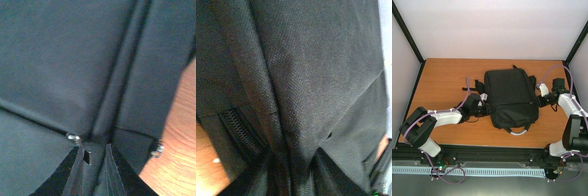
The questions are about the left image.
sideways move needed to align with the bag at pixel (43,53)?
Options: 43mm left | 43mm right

43mm left

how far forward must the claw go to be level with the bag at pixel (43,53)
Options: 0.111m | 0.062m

0.062m

